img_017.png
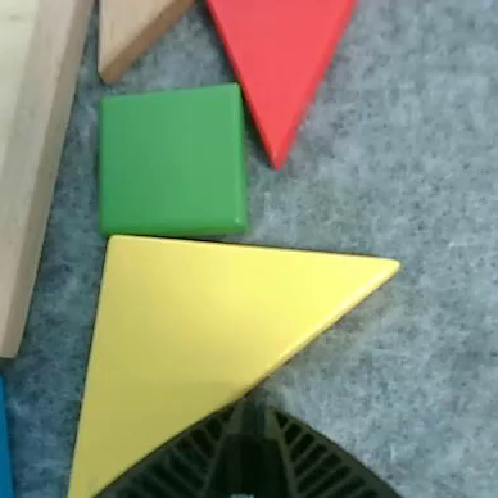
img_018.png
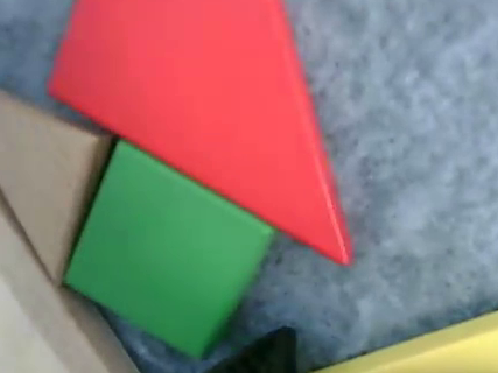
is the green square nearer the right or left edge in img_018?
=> left
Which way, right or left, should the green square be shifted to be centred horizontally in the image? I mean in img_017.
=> right
